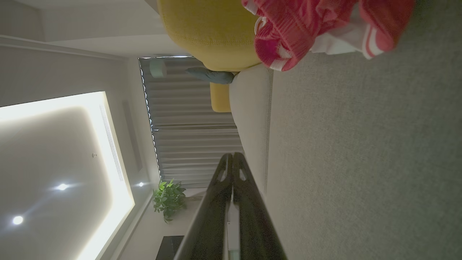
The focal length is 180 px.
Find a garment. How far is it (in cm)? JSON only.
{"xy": [297, 20], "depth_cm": 12.7}
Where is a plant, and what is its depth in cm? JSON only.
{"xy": [169, 196], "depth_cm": 354.4}
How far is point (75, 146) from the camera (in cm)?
224.0
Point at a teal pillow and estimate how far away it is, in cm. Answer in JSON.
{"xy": [215, 77], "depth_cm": 179.9}
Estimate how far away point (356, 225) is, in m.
0.157
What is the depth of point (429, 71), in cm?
9.5
